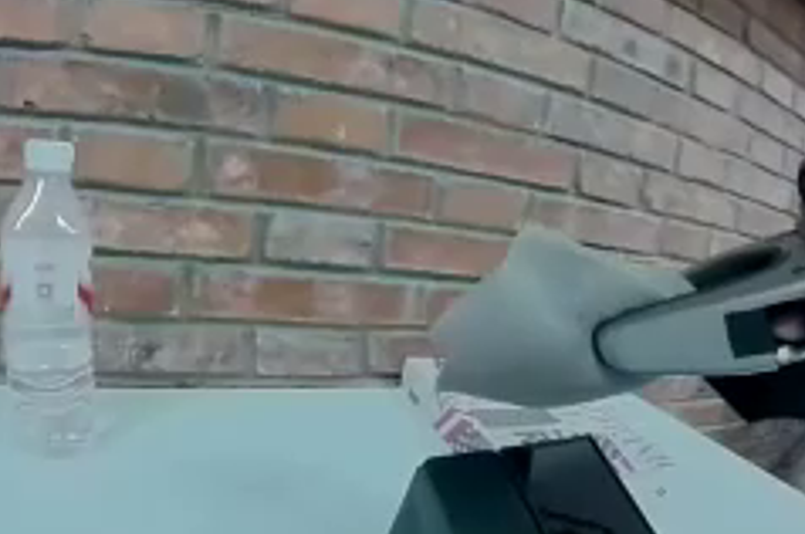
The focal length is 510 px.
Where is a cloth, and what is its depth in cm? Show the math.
Location: (515, 339)
Edges: (528, 404), (582, 248)
Span in pixels = sqrt((582 - 528)^2 + (404 - 248)^2) = 165 px
Actual span ≈ 8.2 cm
Depth = focal length * actual span / span in pixels = 510 * 8.2 / 165 = 25.3 cm
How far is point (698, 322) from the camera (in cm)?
18.6
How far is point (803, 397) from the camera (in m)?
0.200
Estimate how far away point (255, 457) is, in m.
0.397
